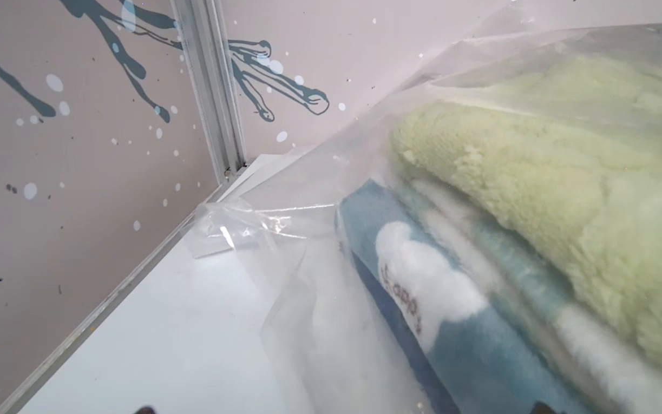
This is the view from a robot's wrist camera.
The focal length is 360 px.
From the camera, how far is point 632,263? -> ~105 mm
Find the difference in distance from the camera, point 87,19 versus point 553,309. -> ~225 mm
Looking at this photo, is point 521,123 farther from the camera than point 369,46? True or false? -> False
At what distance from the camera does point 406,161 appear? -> ~214 mm
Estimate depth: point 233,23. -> ~495 mm
